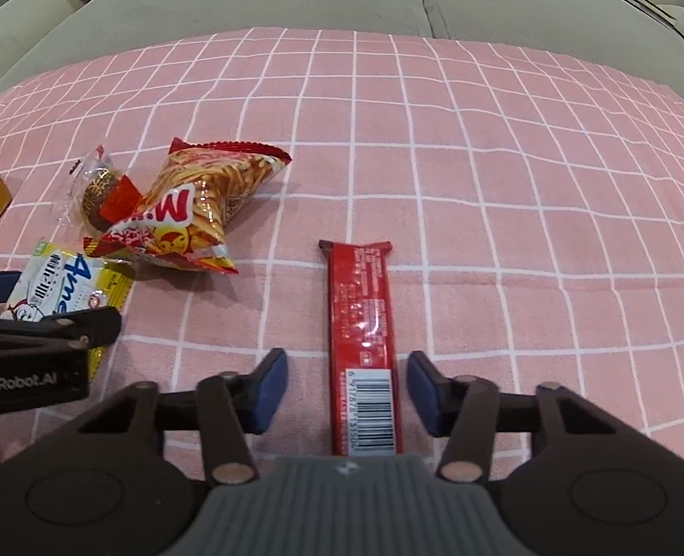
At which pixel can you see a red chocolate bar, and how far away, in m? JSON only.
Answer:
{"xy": [360, 304], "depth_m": 0.167}

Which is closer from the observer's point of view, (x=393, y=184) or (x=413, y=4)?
(x=393, y=184)

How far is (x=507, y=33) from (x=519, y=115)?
21.9cm

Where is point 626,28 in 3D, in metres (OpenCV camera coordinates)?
(0.509, -0.444, 0.445)

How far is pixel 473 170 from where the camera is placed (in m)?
0.23

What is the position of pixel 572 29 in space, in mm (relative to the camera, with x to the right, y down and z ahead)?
(333, -359, 404)

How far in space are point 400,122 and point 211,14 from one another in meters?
0.33

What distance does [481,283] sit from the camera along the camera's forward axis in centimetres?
18.7

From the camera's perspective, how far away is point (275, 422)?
0.15 metres

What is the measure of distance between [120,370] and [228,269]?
0.08 meters

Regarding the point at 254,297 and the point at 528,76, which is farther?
the point at 528,76

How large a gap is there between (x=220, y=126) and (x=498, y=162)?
0.633 ft

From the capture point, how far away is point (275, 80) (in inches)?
11.27

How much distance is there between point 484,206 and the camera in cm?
21.4

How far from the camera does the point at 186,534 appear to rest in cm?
4.1

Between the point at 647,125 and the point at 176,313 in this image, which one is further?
the point at 647,125

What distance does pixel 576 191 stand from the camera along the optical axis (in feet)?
0.73

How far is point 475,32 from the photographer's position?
381 mm
